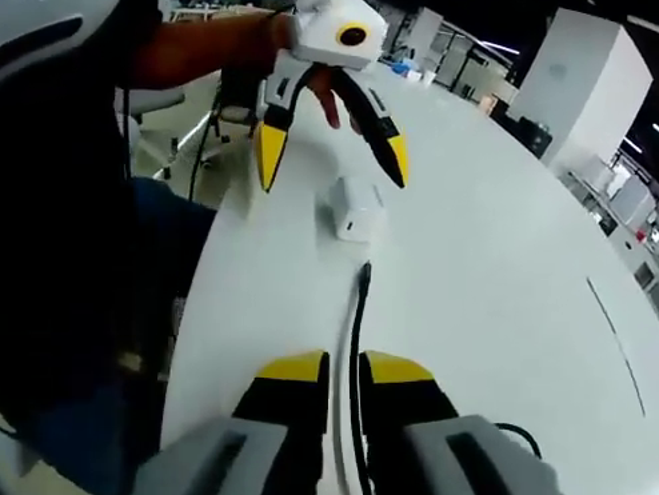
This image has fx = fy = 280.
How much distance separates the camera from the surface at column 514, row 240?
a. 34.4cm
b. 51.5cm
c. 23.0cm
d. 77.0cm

a

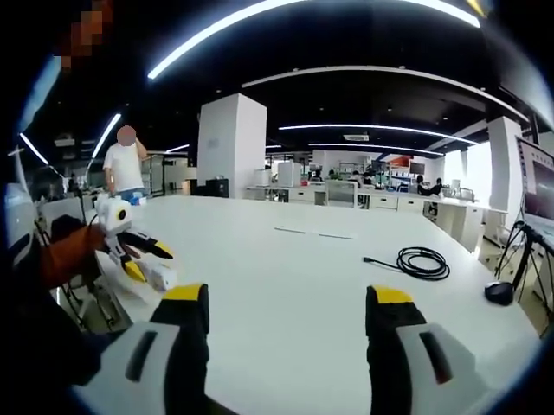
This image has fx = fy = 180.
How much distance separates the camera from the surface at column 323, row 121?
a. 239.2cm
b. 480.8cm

b

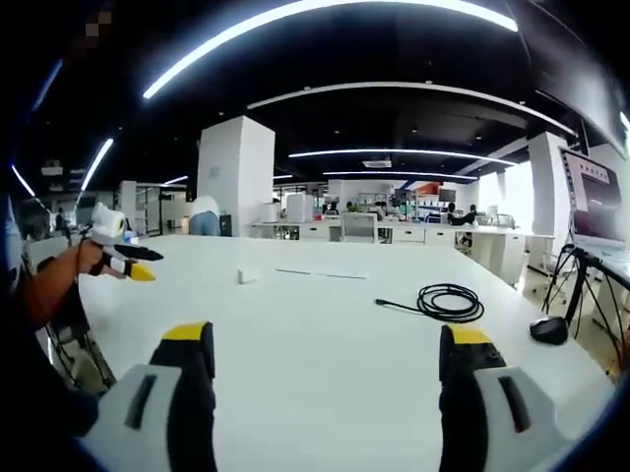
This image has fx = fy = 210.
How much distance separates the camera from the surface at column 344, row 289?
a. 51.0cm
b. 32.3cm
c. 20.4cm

a

